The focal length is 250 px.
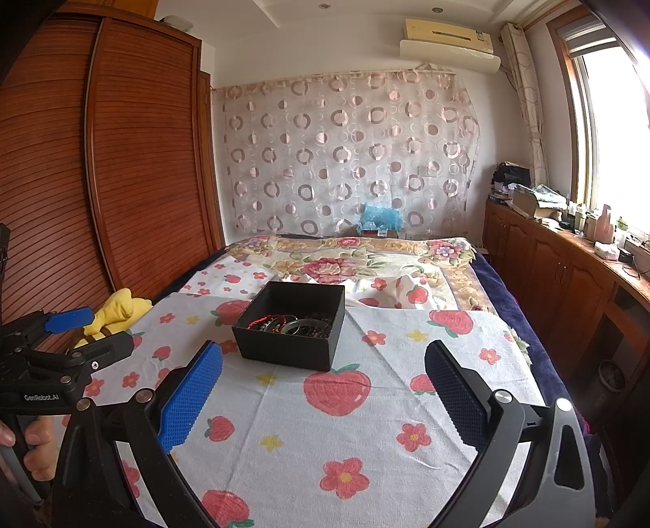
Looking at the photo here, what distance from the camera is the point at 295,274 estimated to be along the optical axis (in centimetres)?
117.1

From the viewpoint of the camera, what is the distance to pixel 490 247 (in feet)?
5.842

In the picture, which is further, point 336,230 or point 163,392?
point 336,230

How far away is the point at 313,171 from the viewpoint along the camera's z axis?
6.576 ft

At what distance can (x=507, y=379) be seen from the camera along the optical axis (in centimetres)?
24.0

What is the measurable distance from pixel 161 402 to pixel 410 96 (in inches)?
88.33

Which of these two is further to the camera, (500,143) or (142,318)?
(500,143)

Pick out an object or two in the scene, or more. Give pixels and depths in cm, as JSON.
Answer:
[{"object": "wooden wardrobe", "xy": [122, 163], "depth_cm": 67.8}]

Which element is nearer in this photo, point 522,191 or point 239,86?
point 522,191

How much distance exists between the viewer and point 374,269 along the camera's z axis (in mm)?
1166

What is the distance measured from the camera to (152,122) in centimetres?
77.3

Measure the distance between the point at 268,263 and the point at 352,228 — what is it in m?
1.101

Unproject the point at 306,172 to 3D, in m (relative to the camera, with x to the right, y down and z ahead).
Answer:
(-0.149, -0.869, 2.014)

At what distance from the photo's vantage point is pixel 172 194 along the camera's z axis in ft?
3.362

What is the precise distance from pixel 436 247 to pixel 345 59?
5.676 ft

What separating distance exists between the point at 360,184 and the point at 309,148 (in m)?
0.534

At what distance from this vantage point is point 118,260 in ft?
2.394

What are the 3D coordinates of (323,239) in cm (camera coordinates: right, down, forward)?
(0.0, -21.4, 153.4)
